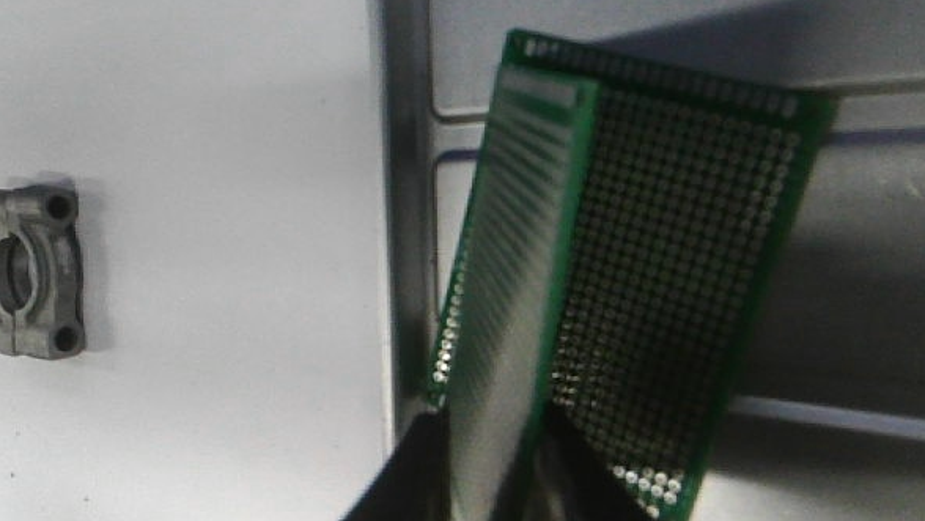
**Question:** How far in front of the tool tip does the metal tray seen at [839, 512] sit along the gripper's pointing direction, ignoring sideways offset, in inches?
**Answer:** 0.2 inches

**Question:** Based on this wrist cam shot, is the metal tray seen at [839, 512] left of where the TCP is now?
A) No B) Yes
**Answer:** A

